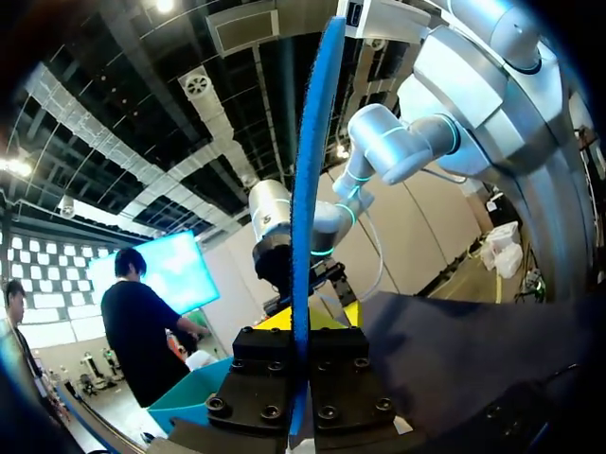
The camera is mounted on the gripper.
Measured point to point, pixel (x=215, y=372) and the insole at (x=308, y=189) are 0.87m apart.
Pixel (x=416, y=274) and pixel (x=399, y=212) sit about 0.80m from each other.
As far as I can tell, the insole at (x=308, y=189) is 0.07m from the camera.
From the viewpoint of this photo, pixel (x=215, y=372) is 0.61m away.
As far as I can tell, pixel (x=282, y=141) is 6.25m from the camera.
The estimated depth of pixel (x=416, y=274) from the camera is 2.12m.
